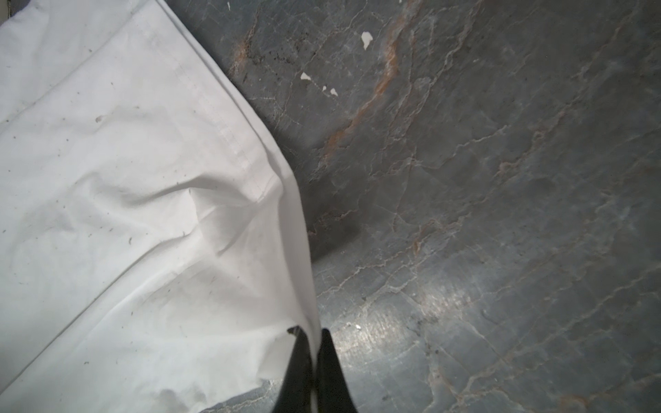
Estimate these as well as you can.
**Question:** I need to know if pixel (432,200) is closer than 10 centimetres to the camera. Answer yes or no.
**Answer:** no

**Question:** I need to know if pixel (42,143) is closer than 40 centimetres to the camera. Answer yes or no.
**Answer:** yes

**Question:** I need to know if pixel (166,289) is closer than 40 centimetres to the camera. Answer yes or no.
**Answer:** yes

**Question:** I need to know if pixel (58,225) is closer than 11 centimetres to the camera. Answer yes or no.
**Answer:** no

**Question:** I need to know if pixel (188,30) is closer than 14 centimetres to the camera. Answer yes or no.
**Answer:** no

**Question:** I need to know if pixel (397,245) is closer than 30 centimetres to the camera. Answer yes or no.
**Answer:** yes

